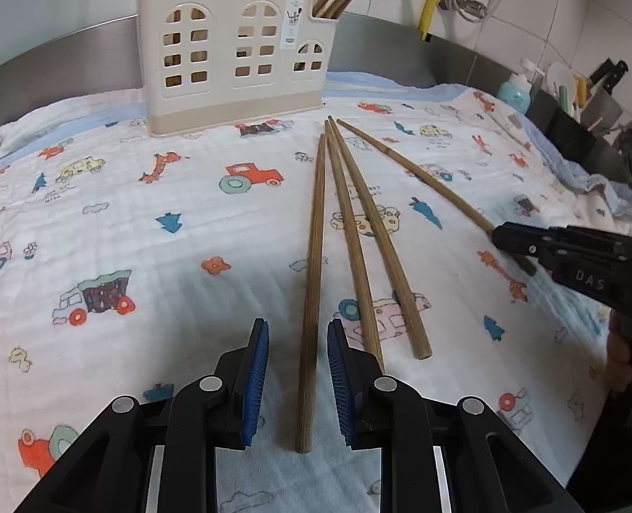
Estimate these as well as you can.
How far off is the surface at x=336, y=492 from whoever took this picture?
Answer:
91 millimetres
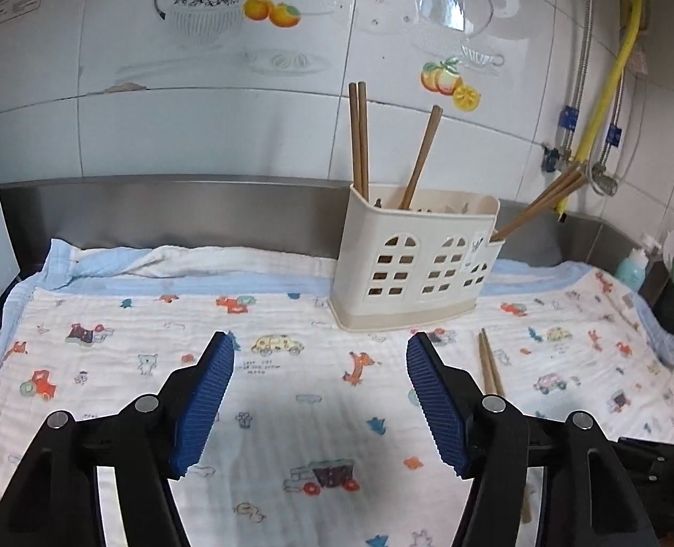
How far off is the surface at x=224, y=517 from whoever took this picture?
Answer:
168 millimetres
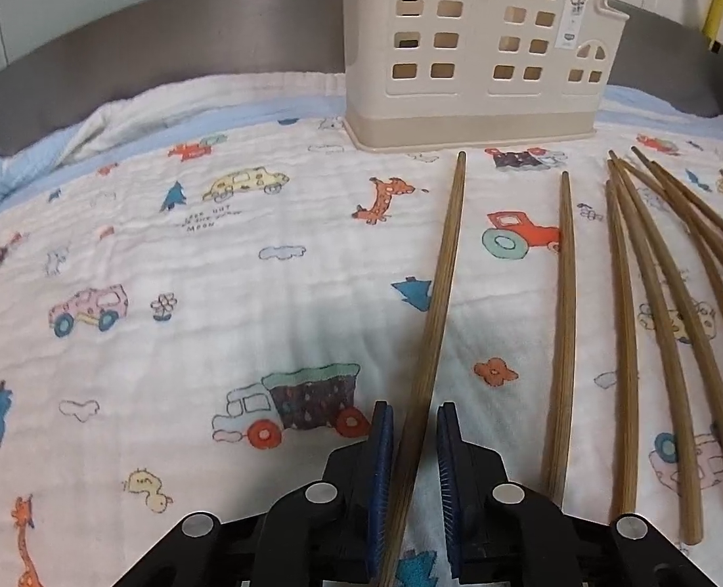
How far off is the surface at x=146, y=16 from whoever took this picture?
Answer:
236 millimetres
